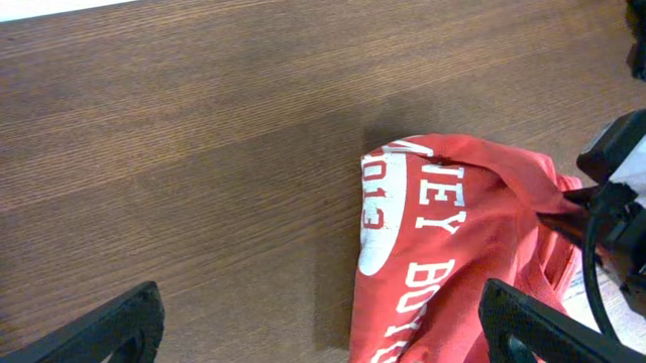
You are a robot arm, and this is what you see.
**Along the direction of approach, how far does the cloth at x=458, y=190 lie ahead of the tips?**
164 millimetres.

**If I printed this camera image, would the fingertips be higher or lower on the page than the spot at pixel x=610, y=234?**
The fingertips are lower in the camera image.

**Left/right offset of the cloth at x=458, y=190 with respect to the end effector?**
Maybe 109 millimetres right.

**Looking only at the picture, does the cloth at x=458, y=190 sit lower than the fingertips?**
No.

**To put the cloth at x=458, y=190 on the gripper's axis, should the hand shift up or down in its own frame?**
Move down.

